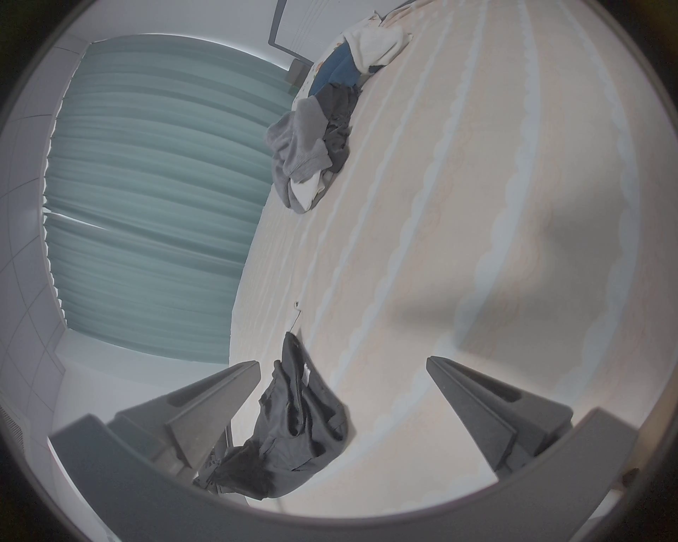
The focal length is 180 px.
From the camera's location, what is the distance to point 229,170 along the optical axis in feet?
3.862

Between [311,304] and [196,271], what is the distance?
176.0 centimetres

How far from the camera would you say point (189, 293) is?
1.520 meters

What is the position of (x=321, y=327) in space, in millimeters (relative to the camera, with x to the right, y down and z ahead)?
(-22, 73, 233)

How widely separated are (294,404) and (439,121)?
39.2 cm

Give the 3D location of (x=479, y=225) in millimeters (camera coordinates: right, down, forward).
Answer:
(94, -31, 102)

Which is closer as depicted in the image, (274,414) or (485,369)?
(485,369)

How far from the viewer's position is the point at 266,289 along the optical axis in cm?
52.4

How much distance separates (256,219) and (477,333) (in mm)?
1670

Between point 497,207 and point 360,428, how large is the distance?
0.213m

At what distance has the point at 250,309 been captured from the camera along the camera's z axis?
69.5cm

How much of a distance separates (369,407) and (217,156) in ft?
5.475

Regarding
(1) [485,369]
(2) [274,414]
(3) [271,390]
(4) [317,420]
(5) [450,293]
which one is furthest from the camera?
(3) [271,390]

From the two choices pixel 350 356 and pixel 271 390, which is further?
pixel 271 390

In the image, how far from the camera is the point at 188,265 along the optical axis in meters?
1.392

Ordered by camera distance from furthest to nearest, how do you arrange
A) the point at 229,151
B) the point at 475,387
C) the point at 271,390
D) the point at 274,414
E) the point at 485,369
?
the point at 229,151, the point at 271,390, the point at 274,414, the point at 485,369, the point at 475,387

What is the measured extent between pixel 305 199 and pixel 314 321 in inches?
8.87

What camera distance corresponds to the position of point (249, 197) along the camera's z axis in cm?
135.9

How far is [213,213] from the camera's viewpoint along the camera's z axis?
128.7 cm

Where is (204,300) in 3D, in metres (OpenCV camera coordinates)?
(-1.397, 0.304, 1.632)

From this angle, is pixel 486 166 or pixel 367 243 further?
pixel 367 243

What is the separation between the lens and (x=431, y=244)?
5.22 inches

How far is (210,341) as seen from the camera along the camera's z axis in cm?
189.7
